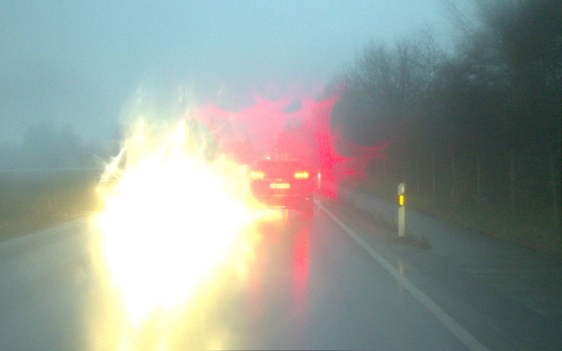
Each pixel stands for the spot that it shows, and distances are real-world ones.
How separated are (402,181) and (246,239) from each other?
5.54 m

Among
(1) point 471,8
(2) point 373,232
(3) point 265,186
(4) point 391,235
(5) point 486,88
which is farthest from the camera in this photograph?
(1) point 471,8

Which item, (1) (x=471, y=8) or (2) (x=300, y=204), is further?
(1) (x=471, y=8)

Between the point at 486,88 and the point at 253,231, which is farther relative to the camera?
the point at 486,88

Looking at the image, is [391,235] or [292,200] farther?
[292,200]

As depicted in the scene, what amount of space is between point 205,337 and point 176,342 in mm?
428

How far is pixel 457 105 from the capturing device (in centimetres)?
3587

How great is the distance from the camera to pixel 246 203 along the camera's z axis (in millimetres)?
24509

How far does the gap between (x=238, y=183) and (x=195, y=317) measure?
1515 centimetres

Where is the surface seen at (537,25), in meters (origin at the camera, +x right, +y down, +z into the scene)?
(5.65, -3.19, 21.93)

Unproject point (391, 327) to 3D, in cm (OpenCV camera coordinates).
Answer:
(103, 141, 915)

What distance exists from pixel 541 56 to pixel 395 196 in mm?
6244

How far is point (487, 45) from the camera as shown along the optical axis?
3355 cm

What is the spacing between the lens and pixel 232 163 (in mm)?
24434

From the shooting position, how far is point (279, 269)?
24418mm

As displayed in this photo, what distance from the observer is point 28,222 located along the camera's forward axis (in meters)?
25.3

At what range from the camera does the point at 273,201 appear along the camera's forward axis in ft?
80.5

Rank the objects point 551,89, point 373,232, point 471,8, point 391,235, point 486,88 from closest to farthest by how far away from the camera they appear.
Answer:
point 391,235, point 373,232, point 551,89, point 486,88, point 471,8

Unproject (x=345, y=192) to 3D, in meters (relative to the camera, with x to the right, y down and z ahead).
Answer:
(1.61, 0.51, 24.51)

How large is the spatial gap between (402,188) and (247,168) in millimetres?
5386

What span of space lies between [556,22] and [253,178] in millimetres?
8093

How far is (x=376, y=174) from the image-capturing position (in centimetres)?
2018

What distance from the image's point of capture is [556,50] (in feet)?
78.3
